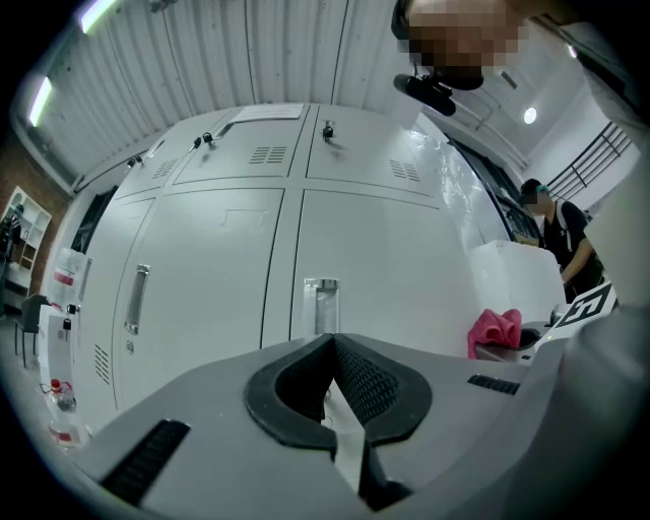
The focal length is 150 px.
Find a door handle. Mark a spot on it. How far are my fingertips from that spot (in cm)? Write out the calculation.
Where the fingertips would meet: at (338, 329), depth ≈ 11.0 cm
Door handle: at (322, 304), depth ≈ 17.2 cm
Forward = object depth - fingertip depth = 17.2 - 11.0 = 6.2 cm
Right of the fingertips ≈ -1.4 cm
Down from the fingertips ≈ -0.1 cm
Distance = √(forward² + right² + down²) = √(6.2² + (-1.4)² + (-0.1)²) = 6.4 cm
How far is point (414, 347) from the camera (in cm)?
16.1
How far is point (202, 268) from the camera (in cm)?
17.0
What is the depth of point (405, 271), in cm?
19.9
